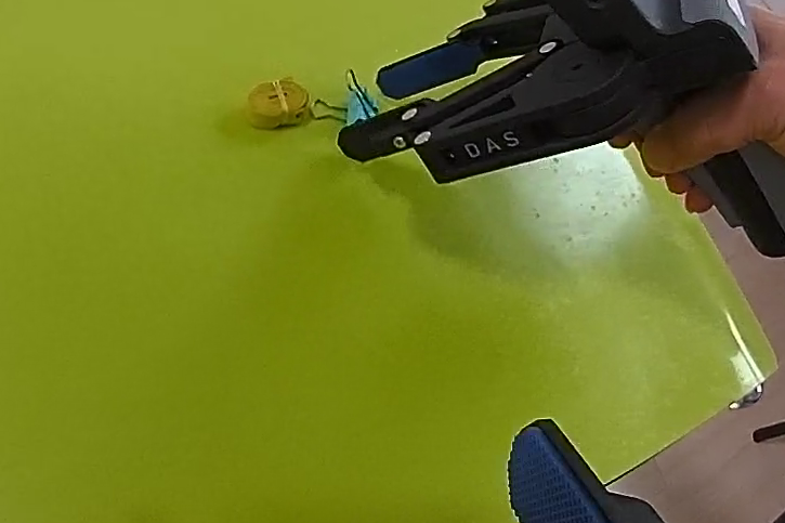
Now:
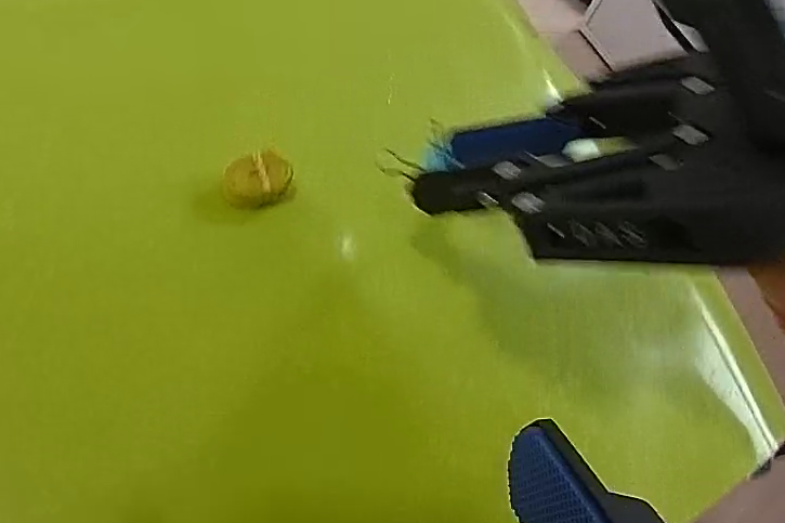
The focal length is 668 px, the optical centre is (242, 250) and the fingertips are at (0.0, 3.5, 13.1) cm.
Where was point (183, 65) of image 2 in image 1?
[209, 11]
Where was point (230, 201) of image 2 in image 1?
[252, 122]
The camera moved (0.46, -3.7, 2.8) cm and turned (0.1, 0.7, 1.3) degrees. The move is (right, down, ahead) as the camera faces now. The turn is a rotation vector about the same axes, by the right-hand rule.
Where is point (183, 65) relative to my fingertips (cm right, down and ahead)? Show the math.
Match in image 1: (209, 11)
Lens distortion: too large to triangulate
Depth by eye ≈ 31.9 cm
Right of the camera ≈ -2.9 cm
Down from the camera ≈ -9.1 cm
Offset = (right, down, depth) - fingertips = (-2.9, -9.1, 31.9) - (0.0, 3.5, 13.1) = (-2.9, -12.6, 18.8) cm
Would closing now pinch that exact spot? no
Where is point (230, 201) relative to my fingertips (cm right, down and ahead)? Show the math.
Match in image 1: (252, 122)
Lens distortion: small
Without the rotation = (252, 122) rotated by (-0.1, -0.7, -1.3) degrees = (241, 123)
Parallax in y = 123 - 201 = -78 px
Pixels from centre = 123 - 250 = -127 px
Depth = (focal length × move down - pixels from centre × move ahead) / parallax = (668 × (-3.7) - (-127) × 2.8) / (-78) = (-2471.6 - (-355.6)) / (-78) = -2116 / (-78) = 27.1 cm
Right of the camera = (x - centre x) × depth / focal length = (230 - 242) × 27.1 / 668 = -0.5 cm
Down from the camera = (y - centre y) × depth / focal length = (201 - 250) × 27.1 / 668 = -2.0 cm
Offset = (right, down, depth) - fingertips = (-0.5, -2.0, 27.1) - (0.0, 3.5, 13.1) = (-0.5, -5.5, 14.0) cm
Would closing now pinch that exact spot? no
